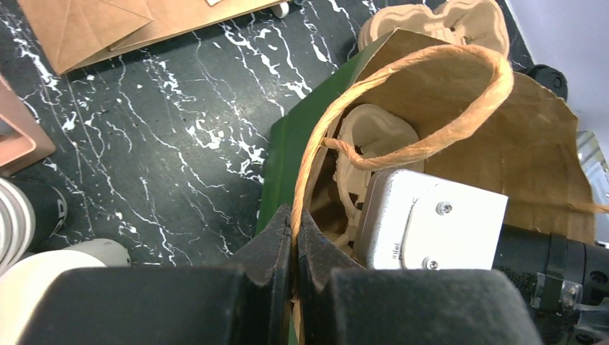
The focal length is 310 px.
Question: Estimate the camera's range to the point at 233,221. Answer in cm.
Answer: The point at 233,221 sits about 38.3cm away.

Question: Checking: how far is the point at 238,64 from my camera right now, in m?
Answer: I'd estimate 0.382m.

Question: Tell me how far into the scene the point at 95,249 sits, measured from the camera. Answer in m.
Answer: I'd say 0.269m.

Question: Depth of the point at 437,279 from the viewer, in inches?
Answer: Approximately 1.3in.

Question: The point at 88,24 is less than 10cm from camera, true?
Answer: no

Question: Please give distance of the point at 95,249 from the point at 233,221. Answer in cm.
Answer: Around 15.1cm, point to point.

